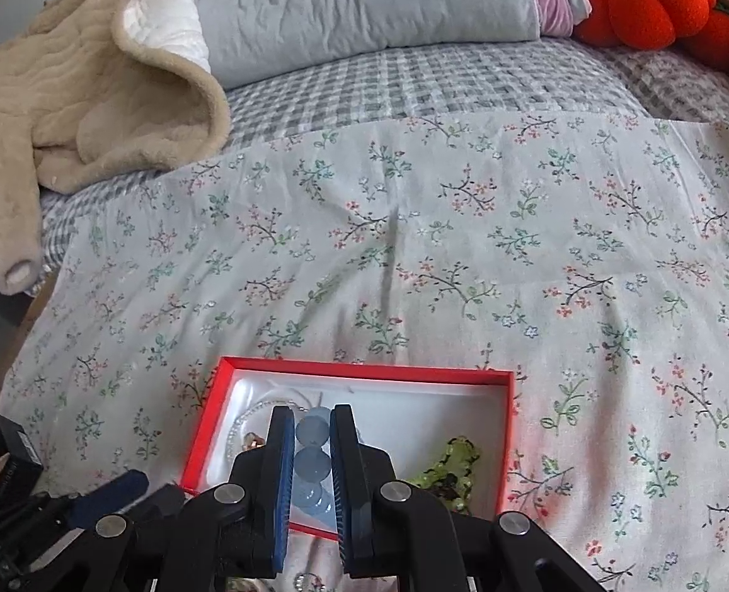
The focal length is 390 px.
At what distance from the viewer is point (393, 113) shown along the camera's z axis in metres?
0.402

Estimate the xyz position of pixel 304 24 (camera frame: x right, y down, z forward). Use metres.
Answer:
(-0.083, -0.455, 0.523)

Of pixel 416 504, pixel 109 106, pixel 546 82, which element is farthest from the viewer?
pixel 109 106

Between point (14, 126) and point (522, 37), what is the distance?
3.570 ft

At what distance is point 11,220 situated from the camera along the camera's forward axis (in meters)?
0.574

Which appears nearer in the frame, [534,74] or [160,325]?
[160,325]

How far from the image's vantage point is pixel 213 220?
0.439m

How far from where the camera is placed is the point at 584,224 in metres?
0.310

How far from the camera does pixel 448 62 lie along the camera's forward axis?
1.643 ft

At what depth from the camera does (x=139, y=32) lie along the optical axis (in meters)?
0.486

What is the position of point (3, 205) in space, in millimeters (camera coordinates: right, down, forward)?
(-793, -225, 565)

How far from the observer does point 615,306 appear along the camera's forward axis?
9.36 inches

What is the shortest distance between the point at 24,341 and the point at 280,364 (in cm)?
58.0

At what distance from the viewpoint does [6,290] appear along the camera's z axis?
0.561 meters

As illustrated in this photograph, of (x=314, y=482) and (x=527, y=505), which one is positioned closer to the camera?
(x=314, y=482)

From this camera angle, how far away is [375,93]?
45.2cm

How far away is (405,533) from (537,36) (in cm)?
69.1

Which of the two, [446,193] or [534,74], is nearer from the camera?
[446,193]

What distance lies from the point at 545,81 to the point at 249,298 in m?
0.438

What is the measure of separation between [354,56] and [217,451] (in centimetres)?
65.3

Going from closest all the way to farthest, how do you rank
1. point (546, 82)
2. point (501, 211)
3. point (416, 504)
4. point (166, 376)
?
point (416, 504)
point (166, 376)
point (501, 211)
point (546, 82)

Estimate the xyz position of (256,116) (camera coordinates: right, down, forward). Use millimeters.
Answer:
(-148, -261, 499)
